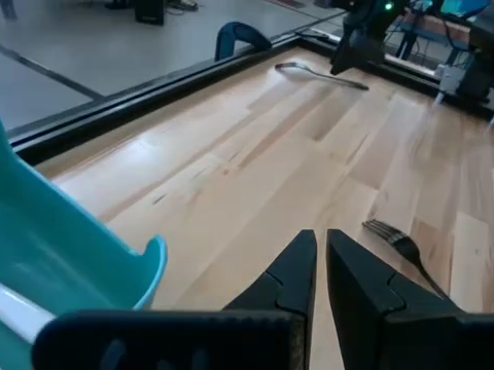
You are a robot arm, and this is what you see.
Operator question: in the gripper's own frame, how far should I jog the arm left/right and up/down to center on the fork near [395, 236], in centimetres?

8.3 centimetres right, 9.1 centimetres down

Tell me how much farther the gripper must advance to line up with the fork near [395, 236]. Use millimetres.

176 millimetres

